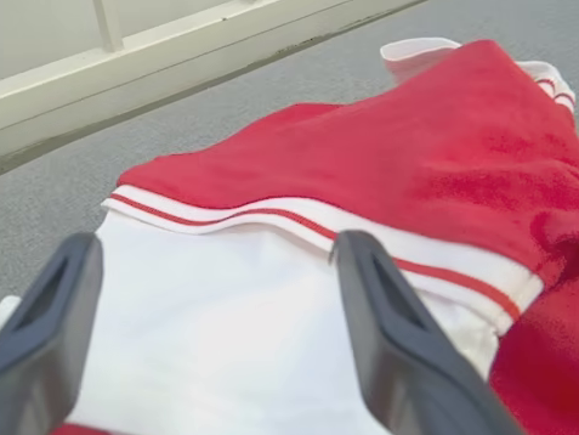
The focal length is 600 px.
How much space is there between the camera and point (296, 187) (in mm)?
202

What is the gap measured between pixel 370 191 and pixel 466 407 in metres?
0.118

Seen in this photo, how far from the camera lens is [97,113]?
866mm

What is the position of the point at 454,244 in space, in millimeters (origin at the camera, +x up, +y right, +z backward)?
(-7, 43, -164)

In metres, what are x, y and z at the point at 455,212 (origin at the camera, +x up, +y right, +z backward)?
(0.002, 0.045, -0.172)

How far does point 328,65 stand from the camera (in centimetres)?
39.2

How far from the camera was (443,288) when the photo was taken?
0.506 ft

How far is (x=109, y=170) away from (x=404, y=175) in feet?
0.635

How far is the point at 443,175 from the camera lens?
0.594ft

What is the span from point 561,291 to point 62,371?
0.416 feet

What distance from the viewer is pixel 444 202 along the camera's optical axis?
0.176 metres

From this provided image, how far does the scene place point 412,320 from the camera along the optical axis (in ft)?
0.296

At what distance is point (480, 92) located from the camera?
0.209 m

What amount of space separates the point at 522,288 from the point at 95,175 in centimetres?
24.0

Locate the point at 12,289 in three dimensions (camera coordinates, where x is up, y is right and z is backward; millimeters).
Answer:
(-34, -129, -264)

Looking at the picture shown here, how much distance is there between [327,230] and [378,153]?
3.6 cm

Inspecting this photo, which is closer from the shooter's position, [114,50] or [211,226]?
[211,226]

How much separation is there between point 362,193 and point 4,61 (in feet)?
2.436

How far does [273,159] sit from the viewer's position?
0.727ft
